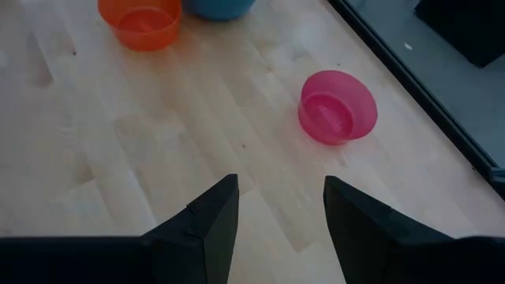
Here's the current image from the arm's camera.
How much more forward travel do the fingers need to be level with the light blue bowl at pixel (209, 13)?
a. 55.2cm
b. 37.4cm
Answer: b
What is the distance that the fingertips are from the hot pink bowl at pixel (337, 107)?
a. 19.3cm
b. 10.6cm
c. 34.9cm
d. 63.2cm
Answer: c
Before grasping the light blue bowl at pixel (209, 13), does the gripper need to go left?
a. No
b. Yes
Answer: b
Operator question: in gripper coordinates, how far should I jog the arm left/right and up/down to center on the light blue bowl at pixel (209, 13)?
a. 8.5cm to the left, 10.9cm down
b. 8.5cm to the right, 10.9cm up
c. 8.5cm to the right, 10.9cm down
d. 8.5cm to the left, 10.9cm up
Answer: d
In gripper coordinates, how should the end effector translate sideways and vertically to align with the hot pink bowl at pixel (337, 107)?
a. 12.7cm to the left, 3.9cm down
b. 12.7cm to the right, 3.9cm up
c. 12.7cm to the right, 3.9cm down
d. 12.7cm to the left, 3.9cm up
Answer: c
